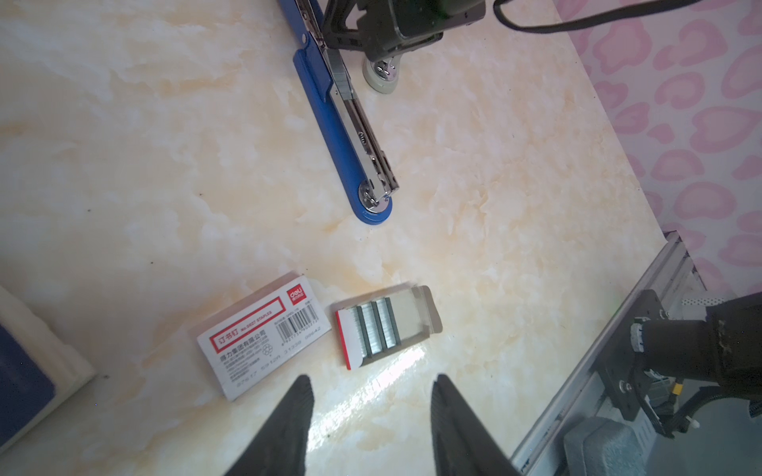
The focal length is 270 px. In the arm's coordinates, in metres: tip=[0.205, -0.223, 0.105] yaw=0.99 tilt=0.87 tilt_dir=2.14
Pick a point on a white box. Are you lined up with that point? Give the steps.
White box: at (264, 333)
Where the gripper would land if lowered vertically: (303, 361)
Error right in the picture ≈ -0.027 m
Error up in the picture ≈ 0.017 m
Picture right, in the arm's axes = (cos(yaw), sin(yaw)) = (cos(0.99), sin(0.99)) = (0.549, 0.836)
Picture up, in the arm's axes = (-sin(yaw), cos(yaw)) = (-0.836, 0.549)
Move = error right * picture right + error up * picture up = -0.027 * (0.549, 0.836) + 0.017 * (-0.836, 0.549) = (-0.029, -0.013) m
Target = tip + move = (0.205, -0.223) + (-0.029, -0.013) = (0.176, -0.236) m
Distance to move = sqrt((-0.029)^2 + (-0.013)^2) = 0.032 m
Lined up (within 0.02 m)? 0.032 >= 0.02, so no
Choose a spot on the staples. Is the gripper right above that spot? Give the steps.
Staples: at (375, 326)
Where the gripper would land if lowered vertically: (303, 361)
Error right in the picture ≈ 0.053 m
Error up in the picture ≈ 0.022 m
Picture right, in the arm's axes = (cos(yaw), sin(yaw)) = (cos(0.99), sin(0.99)) = (0.549, 0.836)
Picture up, in the arm's axes = (-sin(yaw), cos(yaw)) = (-0.836, 0.549)
Move = error right * picture right + error up * picture up = 0.053 * (0.549, 0.836) + 0.022 * (-0.836, 0.549) = (0.011, 0.056) m
Target = tip + move = (0.205, -0.223) + (0.011, 0.056) = (0.216, -0.167) m
Distance to move = sqrt(0.011^2 + 0.056^2) = 0.057 m
Lined up (within 0.02 m)? 0.057 >= 0.02, so no
